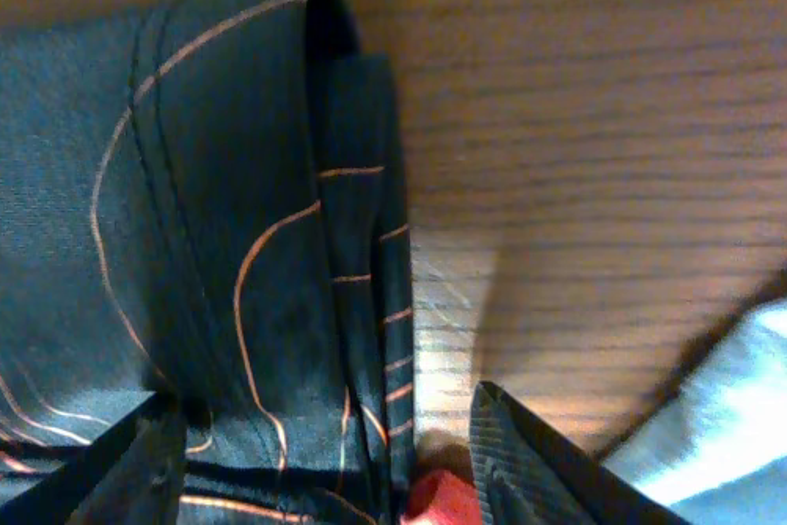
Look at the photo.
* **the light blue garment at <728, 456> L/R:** right
